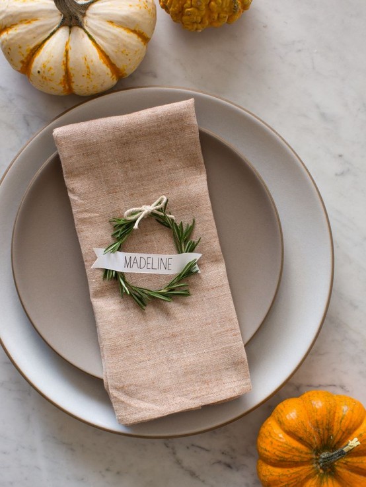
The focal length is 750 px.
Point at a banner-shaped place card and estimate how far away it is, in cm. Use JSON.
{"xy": [143, 262], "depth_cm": 61.4}
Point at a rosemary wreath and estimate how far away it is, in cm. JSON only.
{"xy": [180, 246], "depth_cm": 61.3}
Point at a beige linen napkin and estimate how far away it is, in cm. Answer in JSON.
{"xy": [180, 327], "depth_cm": 61.7}
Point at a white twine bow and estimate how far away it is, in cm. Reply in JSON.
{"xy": [146, 211], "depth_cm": 60.5}
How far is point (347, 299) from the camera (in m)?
0.681
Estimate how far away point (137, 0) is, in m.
0.605
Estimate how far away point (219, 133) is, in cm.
64.1
